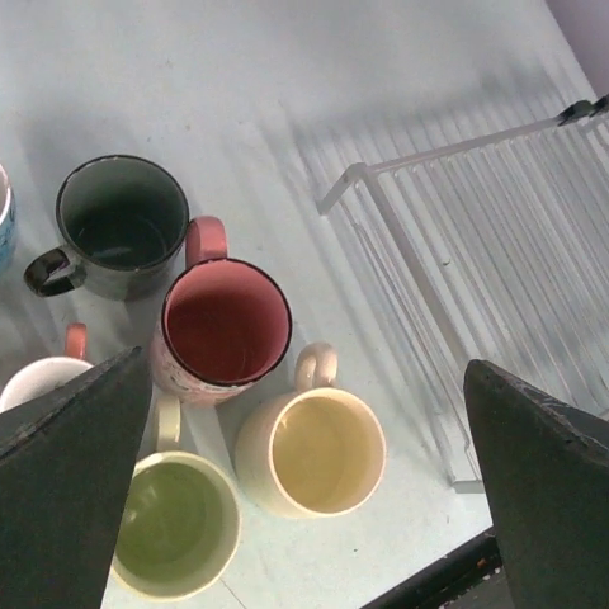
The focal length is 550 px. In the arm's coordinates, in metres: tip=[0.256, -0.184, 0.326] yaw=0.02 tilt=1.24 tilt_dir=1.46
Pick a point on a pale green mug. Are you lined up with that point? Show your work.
Pale green mug: pixel (179, 536)
Spot straight below the gripper: (174, 456)
Offset right in the picture ≈ 0.003 m
Offset up in the picture ≈ -0.057 m
Picture right, in the arm's axes = (cos(yaw), sin(yaw)) = (cos(0.02), sin(0.02)) = (1.000, 0.020)
Picture up, in the arm's axes = (-sin(yaw), cos(yaw)) = (-0.020, 1.000)
Move = offset right · picture right + offset up · picture up = 0.003 · (1.000, 0.020) + (-0.057) · (-0.020, 1.000) = (0.004, -0.057) m
New position = tip + move = (0.256, -0.184) + (0.004, -0.057) = (0.260, -0.241) m
Length of the move = √(0.004² + (-0.057)²) = 0.057 m
Lined up (within 0.02 m)? 0.057 ≥ 0.02, so no
